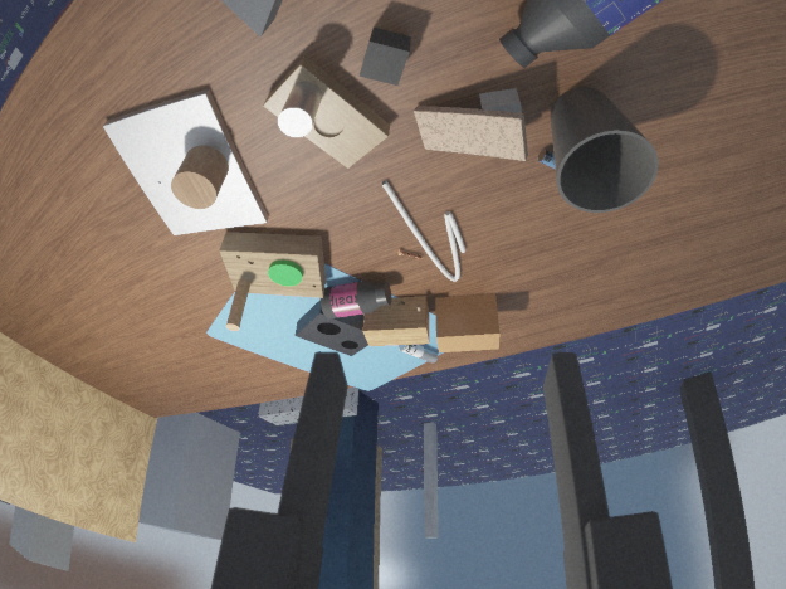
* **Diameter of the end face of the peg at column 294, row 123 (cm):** 2.8
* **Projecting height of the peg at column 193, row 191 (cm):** 4.2
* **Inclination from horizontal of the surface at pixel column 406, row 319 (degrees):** 90
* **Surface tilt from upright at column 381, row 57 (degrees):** 90
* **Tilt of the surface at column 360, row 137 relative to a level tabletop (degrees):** 0
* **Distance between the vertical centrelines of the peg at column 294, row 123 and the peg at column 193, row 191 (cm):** 14.6
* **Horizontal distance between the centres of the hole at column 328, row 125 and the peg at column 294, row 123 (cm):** 3.6
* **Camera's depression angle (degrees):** 35
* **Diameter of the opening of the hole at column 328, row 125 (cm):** 2.8
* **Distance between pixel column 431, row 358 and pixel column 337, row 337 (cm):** 16.7
